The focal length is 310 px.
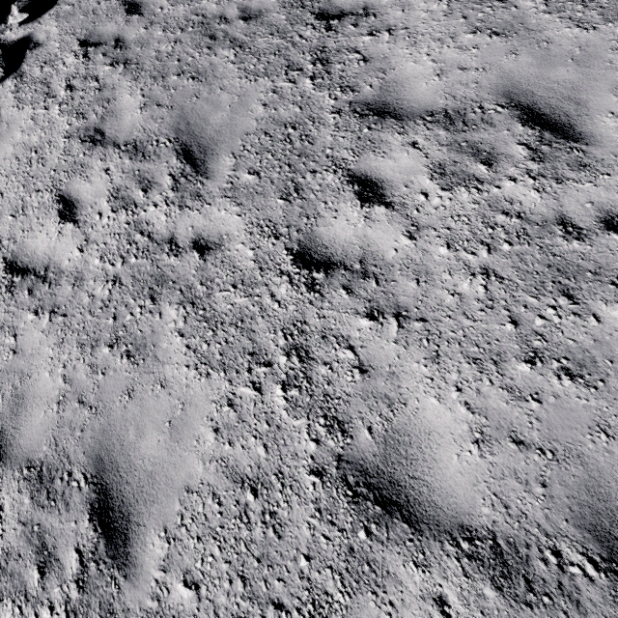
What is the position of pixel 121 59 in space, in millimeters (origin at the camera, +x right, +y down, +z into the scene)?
(-3091, -4108, 5086)

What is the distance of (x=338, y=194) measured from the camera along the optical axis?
3551 mm

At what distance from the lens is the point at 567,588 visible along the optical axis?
1.99m

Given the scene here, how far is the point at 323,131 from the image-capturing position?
394 cm

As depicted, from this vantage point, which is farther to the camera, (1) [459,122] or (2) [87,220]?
(2) [87,220]

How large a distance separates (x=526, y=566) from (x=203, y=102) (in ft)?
19.8

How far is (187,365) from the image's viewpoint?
126 inches

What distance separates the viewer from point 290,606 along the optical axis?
7.66 ft

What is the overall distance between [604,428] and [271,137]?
14.6 ft

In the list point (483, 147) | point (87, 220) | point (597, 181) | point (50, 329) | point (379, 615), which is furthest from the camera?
point (87, 220)

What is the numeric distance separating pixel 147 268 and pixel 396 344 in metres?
3.03

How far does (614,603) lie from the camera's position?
6.28 ft

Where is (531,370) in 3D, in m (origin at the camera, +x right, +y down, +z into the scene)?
(1.79, 0.49, 2.48)

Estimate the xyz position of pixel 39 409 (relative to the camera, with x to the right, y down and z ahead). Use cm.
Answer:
(-296, 111, 339)

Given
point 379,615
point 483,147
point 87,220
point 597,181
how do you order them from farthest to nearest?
point 87,220 → point 483,147 → point 597,181 → point 379,615

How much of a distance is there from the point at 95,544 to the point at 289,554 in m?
1.81

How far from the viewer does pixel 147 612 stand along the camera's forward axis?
2.51 m

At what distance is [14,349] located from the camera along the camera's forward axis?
12.3 feet

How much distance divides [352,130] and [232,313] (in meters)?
2.68

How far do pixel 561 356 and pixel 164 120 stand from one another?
549cm

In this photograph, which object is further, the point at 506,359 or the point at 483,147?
the point at 483,147

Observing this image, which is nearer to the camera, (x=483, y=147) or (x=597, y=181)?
(x=597, y=181)

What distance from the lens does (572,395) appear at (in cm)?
236
